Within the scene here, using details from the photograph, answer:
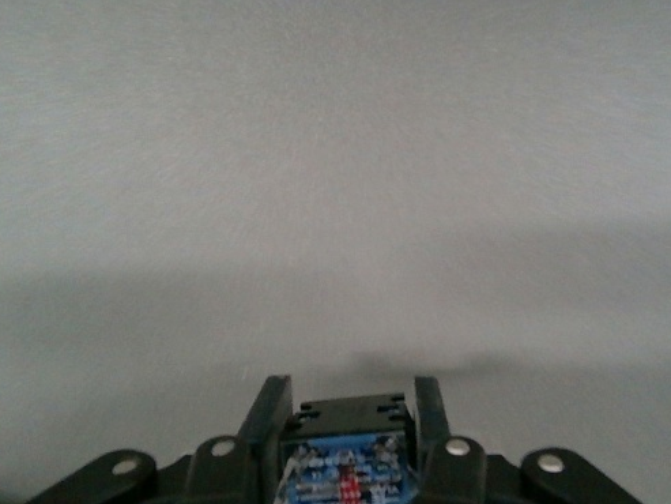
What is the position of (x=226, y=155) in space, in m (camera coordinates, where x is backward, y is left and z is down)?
(-0.202, 0.041, -0.037)

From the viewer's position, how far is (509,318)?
0.201 metres

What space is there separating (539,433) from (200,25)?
0.673ft

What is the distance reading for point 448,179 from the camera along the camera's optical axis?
0.642ft

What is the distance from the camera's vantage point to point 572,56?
0.185 metres

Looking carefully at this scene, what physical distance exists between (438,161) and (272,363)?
0.101 metres

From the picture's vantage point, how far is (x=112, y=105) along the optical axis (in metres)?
0.204

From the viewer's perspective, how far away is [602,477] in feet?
0.338

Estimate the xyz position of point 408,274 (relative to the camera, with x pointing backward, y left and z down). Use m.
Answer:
(-0.202, -0.028, 0.009)

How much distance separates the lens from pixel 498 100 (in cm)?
19.0

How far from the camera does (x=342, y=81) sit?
19.4 centimetres

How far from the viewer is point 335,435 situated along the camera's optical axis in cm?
13.6

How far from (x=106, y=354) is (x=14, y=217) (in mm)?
64

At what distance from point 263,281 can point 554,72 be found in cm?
13.5

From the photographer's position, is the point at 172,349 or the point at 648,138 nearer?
the point at 648,138

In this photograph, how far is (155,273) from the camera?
0.691 feet

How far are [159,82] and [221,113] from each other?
1.02 inches

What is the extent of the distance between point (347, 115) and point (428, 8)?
0.160 feet

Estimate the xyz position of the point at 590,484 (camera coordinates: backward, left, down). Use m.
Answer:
(-0.100, -0.049, 0.045)
